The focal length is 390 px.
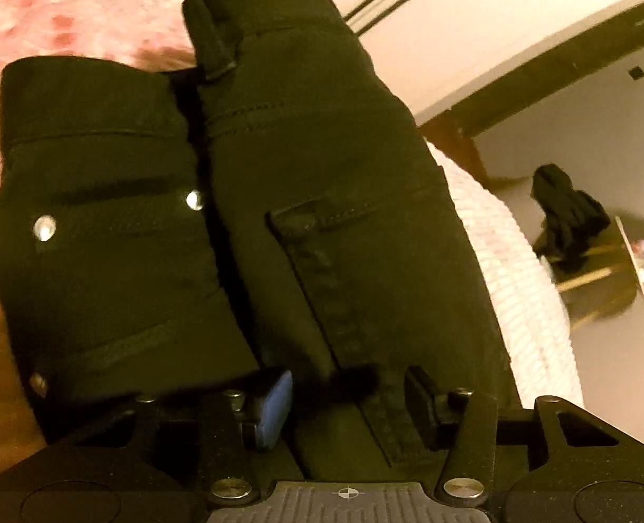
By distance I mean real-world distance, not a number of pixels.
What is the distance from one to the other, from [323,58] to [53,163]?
0.125 meters

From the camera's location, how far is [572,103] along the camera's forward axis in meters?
1.994

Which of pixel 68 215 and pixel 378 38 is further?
pixel 378 38

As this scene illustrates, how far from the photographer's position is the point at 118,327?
0.123 meters

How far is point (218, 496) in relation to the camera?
58 millimetres

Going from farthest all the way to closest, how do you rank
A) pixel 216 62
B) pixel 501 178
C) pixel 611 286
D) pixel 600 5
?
pixel 501 178, pixel 611 286, pixel 600 5, pixel 216 62

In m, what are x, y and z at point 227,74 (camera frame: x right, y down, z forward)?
(-0.041, -0.080, 0.152)

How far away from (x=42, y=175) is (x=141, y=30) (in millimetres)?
141

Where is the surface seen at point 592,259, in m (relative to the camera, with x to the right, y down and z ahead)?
(1.299, -0.024, 1.578)

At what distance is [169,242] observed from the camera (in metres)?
0.144

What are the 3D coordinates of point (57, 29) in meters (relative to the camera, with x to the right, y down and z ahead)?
(-0.142, -0.124, 0.146)

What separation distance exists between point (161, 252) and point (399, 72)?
4.069 ft

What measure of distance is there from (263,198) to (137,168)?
5.3 centimetres

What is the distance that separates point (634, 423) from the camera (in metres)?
1.342

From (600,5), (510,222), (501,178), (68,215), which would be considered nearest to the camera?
(68,215)

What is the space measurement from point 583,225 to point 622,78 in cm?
118.2

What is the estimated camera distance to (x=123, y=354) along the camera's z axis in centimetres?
12.2

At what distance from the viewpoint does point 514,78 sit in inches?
87.88

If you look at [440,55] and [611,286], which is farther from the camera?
[611,286]

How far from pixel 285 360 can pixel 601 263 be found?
6.186 ft

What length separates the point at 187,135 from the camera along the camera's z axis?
0.513ft

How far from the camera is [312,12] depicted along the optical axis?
0.167 m
